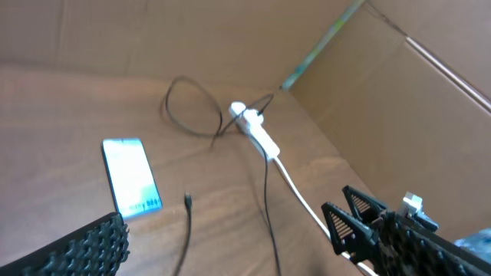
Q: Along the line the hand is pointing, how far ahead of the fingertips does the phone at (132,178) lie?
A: 30.2cm
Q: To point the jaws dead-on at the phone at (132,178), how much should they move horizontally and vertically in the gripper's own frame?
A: 20.7cm to the left and 19.2cm down
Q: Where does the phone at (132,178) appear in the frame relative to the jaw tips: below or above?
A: above
